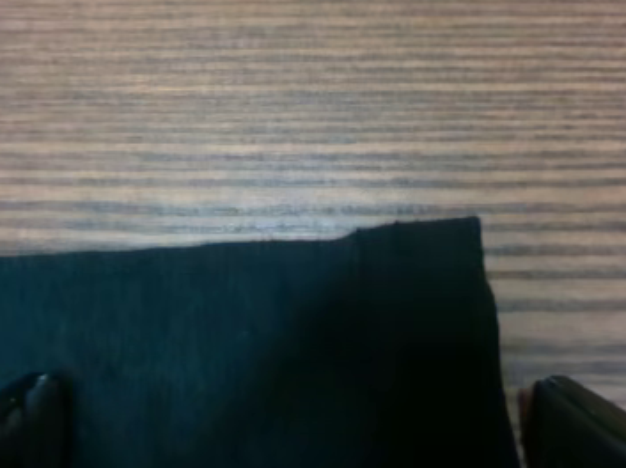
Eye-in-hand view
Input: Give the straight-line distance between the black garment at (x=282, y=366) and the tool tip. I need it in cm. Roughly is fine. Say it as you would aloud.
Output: One centimetre.
